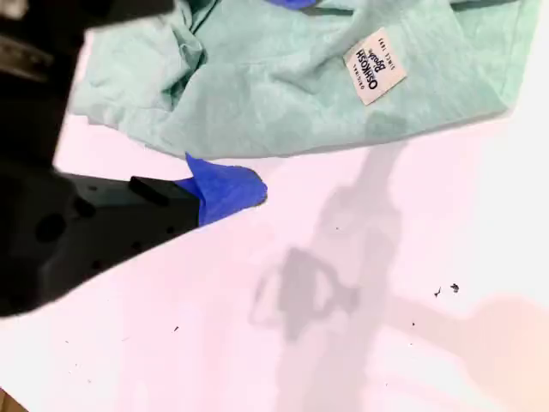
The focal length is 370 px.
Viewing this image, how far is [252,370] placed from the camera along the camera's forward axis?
0.198 m

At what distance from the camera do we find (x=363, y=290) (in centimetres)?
16.6

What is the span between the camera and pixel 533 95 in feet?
0.439

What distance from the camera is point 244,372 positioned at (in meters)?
0.201

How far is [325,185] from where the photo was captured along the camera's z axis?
17.9cm

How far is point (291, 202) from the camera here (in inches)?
7.47

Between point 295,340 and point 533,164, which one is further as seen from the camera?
point 295,340

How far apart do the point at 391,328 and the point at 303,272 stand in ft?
0.161

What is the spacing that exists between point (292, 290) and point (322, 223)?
4.1 cm

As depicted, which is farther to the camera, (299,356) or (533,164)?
(299,356)

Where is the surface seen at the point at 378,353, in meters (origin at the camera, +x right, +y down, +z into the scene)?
(0.036, 0.073, 0.161)

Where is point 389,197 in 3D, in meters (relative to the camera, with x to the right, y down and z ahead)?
(0.042, 0.000, 0.161)

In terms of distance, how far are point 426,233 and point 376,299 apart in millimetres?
39

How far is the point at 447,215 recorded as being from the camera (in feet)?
0.486

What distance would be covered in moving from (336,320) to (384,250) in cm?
4.4

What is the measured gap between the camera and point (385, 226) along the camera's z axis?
16.2 cm

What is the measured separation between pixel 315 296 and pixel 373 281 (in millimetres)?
32

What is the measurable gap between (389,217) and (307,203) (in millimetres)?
42

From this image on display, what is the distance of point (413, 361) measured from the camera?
0.153 metres

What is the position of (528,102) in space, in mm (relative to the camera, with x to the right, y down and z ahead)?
(84, -38, 135)
